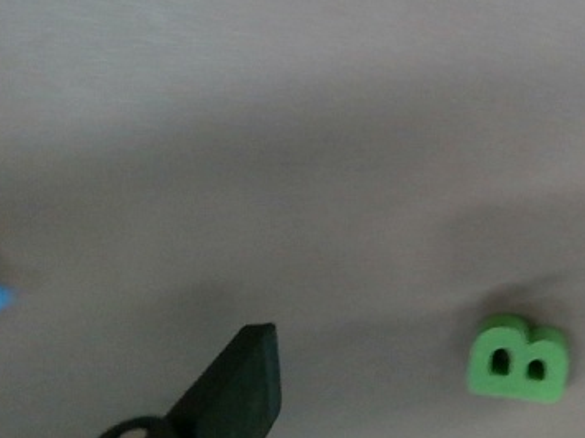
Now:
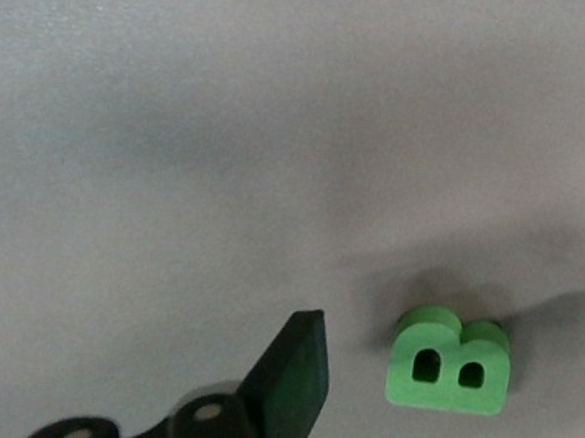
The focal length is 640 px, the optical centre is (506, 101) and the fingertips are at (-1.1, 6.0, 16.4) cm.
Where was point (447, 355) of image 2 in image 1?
[516, 353]
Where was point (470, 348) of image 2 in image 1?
[535, 347]
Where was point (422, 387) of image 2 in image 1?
[497, 380]
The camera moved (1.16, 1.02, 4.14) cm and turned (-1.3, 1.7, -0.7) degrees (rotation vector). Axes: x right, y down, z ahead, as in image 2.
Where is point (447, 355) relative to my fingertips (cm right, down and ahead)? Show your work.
In image 1: (516, 353)
Lens distortion: small
Without the rotation = (516, 353) rotated by (1.3, -1.7, 0.7) degrees = (494, 336)
Parallax in x = 494 - 447 = 47 px
Pixels from centre = 494 - 506 = -12 px
Depth = (focal length × move right - pixels from centre × move ahead) / parallax = (640 × 1.16 - (-12) × 4.14) / 47 = (742.4 - (-49.68)) / 47 = 792.08 / 47 = 16.9 cm
Right of the camera = (x - centre x) × depth / focal length = (447 - 506) × 16.9 / 640 = -1.6 cm
Down from the camera = (y - centre y) × depth / focal length = (355 - 101) × 16.9 / 640 = 6.7 cm
From the fingertips = (right, down, depth) - fingertips = (-1.6, 6.7, 16.9) - (-1.1, 6.0, 16.4) = (-0.5, 0.7, 0.5) cm
Would closing now pinch that exact spot? yes
